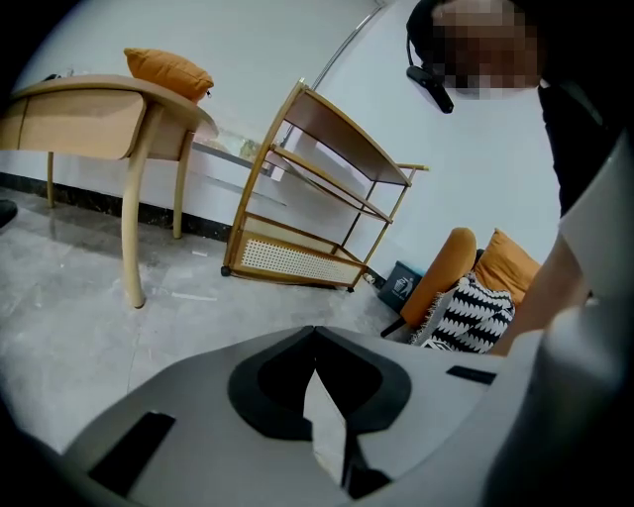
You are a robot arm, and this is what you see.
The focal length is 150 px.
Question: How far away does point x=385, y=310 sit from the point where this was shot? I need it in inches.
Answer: 32.5 in, roughly.

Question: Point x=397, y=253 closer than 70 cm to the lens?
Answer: Nope.

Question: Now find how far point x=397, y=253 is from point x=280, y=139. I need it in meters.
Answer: About 1.123 m.

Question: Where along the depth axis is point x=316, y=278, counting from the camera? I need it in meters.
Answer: It's 0.663 m away.

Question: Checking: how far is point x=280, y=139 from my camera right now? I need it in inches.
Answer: About 25.5 in from the camera.

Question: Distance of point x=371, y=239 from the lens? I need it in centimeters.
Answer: 119.6 cm or so.

